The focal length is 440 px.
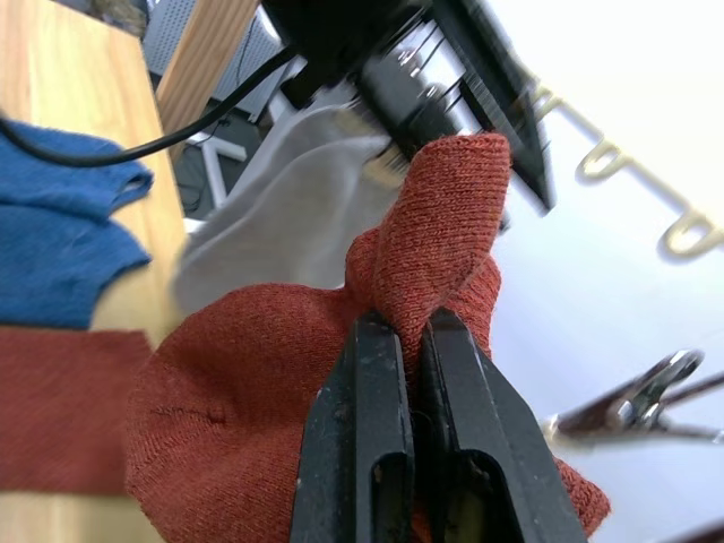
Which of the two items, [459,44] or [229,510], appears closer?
[229,510]

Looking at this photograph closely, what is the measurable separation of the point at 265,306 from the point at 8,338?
0.19m

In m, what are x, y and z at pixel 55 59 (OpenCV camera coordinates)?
(-0.281, -0.191, 0.399)

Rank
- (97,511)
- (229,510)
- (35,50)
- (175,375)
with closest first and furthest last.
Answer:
(229,510) → (175,375) → (97,511) → (35,50)

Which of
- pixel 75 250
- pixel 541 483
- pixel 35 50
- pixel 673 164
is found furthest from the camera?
pixel 673 164

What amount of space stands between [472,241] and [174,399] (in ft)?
0.30

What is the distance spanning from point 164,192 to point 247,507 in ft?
1.13

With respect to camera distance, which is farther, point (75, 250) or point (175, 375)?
point (75, 250)

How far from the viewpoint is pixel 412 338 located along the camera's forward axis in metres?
0.08

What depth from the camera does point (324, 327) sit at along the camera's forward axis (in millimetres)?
110

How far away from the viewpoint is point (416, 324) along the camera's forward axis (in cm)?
8.1

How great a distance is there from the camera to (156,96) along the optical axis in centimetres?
45.8

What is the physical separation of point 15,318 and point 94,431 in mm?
76

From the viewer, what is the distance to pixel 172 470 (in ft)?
0.35

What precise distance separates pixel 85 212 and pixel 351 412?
30.7 centimetres

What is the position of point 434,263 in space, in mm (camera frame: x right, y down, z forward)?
(13, -1, 82)

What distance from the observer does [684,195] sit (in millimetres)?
745

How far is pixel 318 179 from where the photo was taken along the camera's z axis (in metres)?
0.20

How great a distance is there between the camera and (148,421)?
0.12 metres

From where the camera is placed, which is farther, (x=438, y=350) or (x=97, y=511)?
(x=97, y=511)

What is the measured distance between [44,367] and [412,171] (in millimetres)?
235

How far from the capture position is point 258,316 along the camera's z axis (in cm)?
11.6

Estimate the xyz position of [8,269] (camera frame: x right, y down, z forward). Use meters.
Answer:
(-0.202, 0.001, 0.249)
